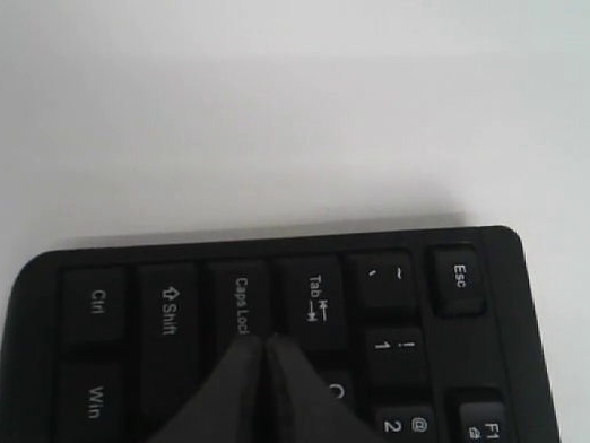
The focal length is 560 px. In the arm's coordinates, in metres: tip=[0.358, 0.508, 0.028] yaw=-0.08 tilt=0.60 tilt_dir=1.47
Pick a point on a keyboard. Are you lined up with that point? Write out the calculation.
Keyboard: at (416, 324)
Going straight down, the gripper lands at: (256, 400)
Error right in the image ≈ 0.040 m
Error up in the image ≈ 0.020 m
Image right, in the arm's axes = (cos(yaw), sin(yaw)) = (cos(-0.08), sin(-0.08)) = (0.997, -0.080)
Image up, in the arm's axes = (-sin(yaw), cos(yaw)) = (0.080, 0.997)
Move = error right × image right + error up × image up = 0.040 × (0.997, -0.080) + 0.020 × (0.080, 0.997) = (0.041, 0.017) m
Goal = tip + move = (0.358, 0.508) + (0.041, 0.017) = (0.399, 0.525) m
Distance to move = √(0.041² + 0.017²) = 0.044 m
Lined up (within 0.02 m)? 0.044 ≥ 0.02, so no
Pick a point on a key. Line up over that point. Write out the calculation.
Key: at (170, 294)
Going straight down, the gripper lands at: (256, 400)
Error right in the image ≈ -0.024 m
Error up in the image ≈ 0.026 m
Image right, in the arm's axes = (cos(yaw), sin(yaw)) = (cos(-0.08), sin(-0.08)) = (0.997, -0.080)
Image up, in the arm's axes = (-sin(yaw), cos(yaw)) = (0.080, 0.997)
Move = error right × image right + error up × image up = -0.024 × (0.997, -0.080) + 0.026 × (0.080, 0.997) = (-0.022, 0.028) m
Goal = tip + move = (0.358, 0.508) + (-0.022, 0.028) = (0.336, 0.536) m
Distance to move = √((-0.022)² + 0.028²) = 0.036 m
Lined up before moving (within 0.02 m)? 0.036 ≥ 0.02, so no
